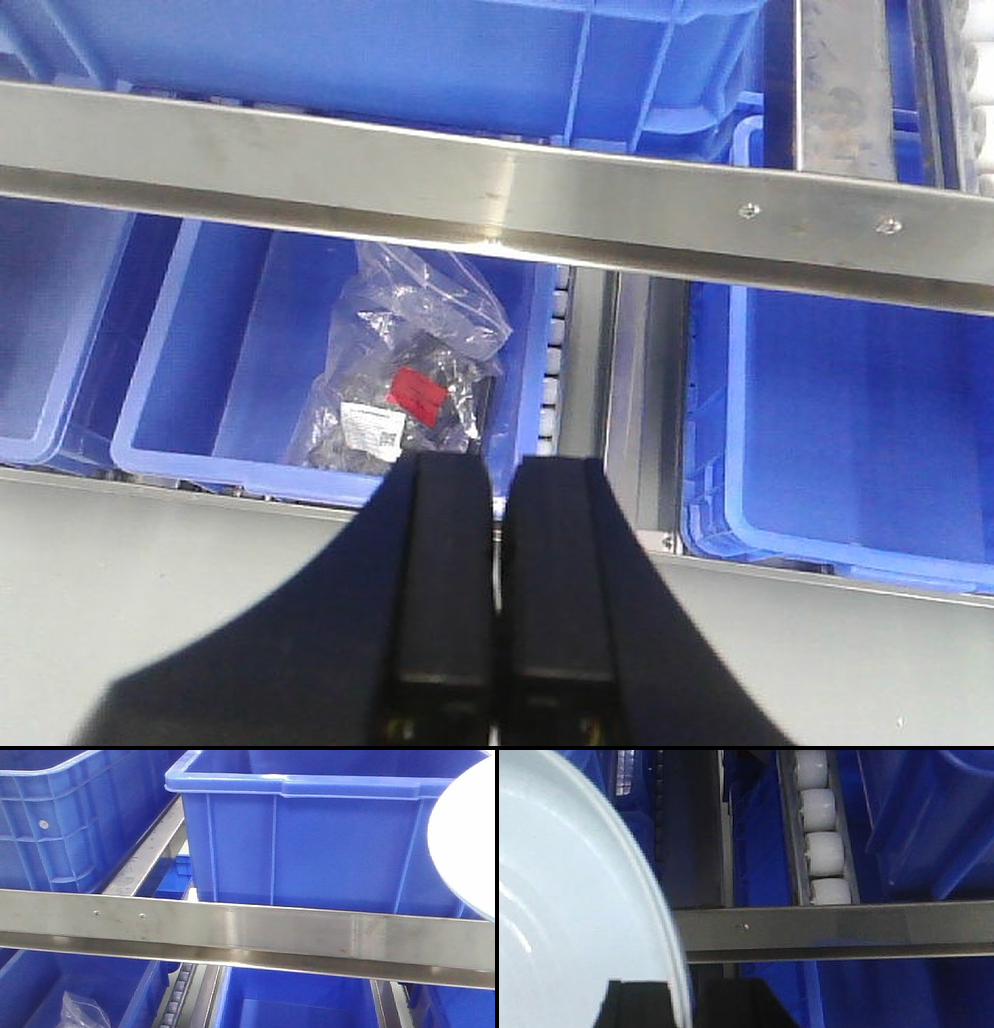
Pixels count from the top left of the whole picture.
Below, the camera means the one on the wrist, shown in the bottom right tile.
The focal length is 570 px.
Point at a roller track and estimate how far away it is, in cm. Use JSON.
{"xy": [815, 785], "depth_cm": 40.7}
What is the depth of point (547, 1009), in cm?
14.5
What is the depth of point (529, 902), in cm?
15.0
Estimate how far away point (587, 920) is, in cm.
14.2
